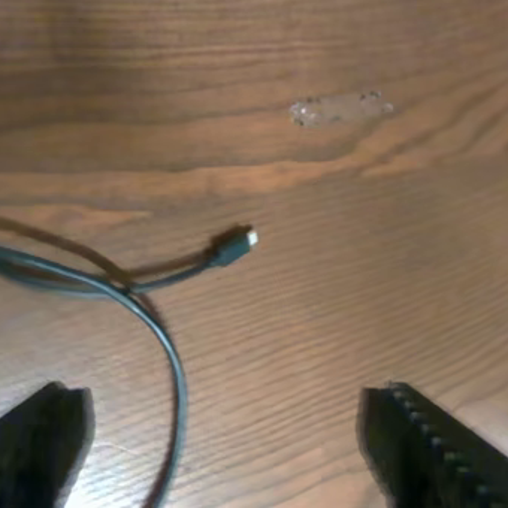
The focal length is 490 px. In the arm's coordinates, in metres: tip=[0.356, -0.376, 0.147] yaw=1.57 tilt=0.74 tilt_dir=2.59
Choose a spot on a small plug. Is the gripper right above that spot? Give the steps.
Small plug: pixel (233, 244)
Where the gripper would land: (87, 353)
Gap right in the image ≈ 0.073 m
Gap up in the image ≈ 0.057 m
Image right, in the arm's axes = (cos(yaw), sin(yaw)) = (cos(1.57), sin(1.57)) = (0.001, 1.000)
Image up, in the arm's axes = (-sin(yaw), cos(yaw)) = (-1.000, 0.001)
Move = gap right · image right + gap up · image up = 0.073 · (0.001, 1.000) + 0.057 · (-1.000, 0.001) = (-0.057, 0.073) m
Target = tip + move = (0.356, -0.376) + (-0.057, 0.073) = (0.299, -0.303) m
Distance to move = √((-0.057)² + 0.073²) = 0.093 m
Lined up (within 0.02 m)? 0.093 ≥ 0.02, so no
